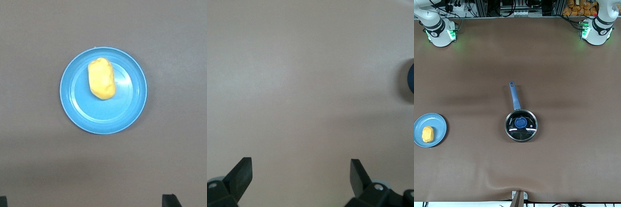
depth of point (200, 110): 60 cm.
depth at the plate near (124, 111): 60 cm.
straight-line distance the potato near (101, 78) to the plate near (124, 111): 10 cm.
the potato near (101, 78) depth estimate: 56 cm.
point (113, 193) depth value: 62 cm.
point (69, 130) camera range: 62 cm.
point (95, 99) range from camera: 61 cm.
